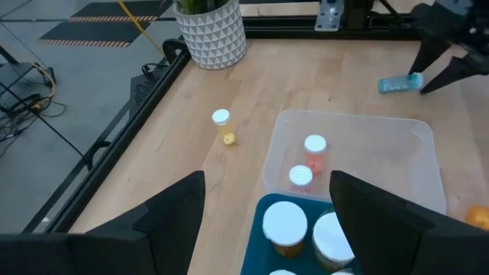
Prompt: Please indicate whether the gripper jaws are to the right or left of the pink-orange medicine bottle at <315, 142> in the image.
Response: Left

Prompt: Compared with the pink-orange medicine bottle, is the white cap at <284, 217> down or up in the picture?
Response: Down

Prompt: Toward the white cap at <284, 217>: must the potted plant shift left or right in the frame?
Response: Right

